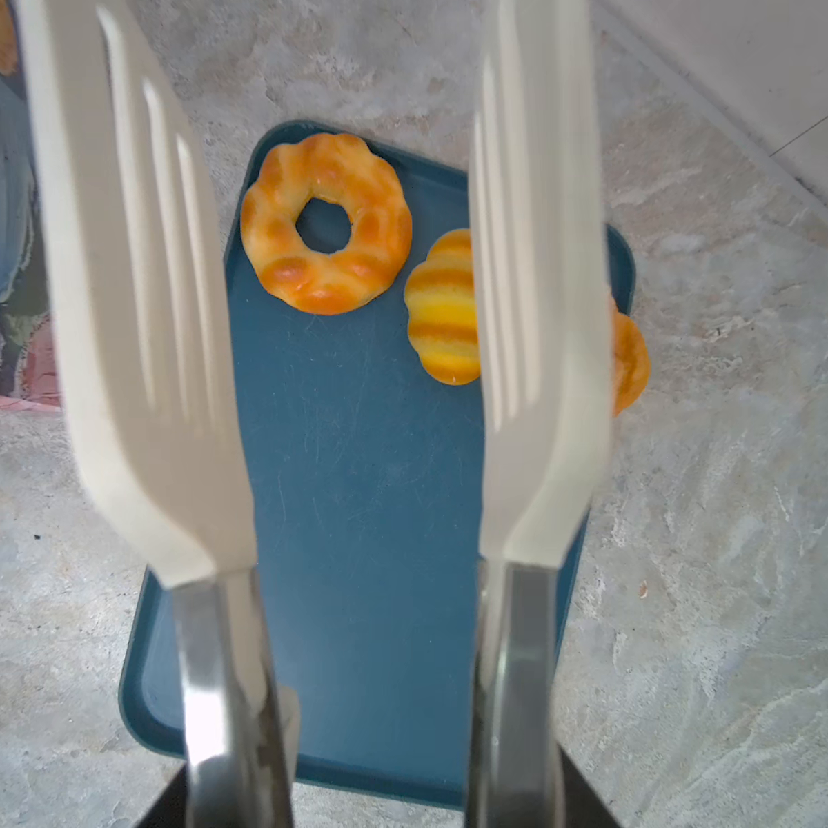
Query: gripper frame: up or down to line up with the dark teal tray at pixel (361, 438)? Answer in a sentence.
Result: To aim directly at the dark teal tray at pixel (361, 438), the end effector must shift, in its own frame, down.
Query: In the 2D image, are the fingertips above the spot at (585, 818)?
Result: Yes.
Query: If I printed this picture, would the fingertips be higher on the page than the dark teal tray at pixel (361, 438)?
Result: No.
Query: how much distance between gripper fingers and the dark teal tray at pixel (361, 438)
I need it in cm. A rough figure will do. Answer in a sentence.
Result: The gap from the gripper tips to the dark teal tray is around 22 cm.
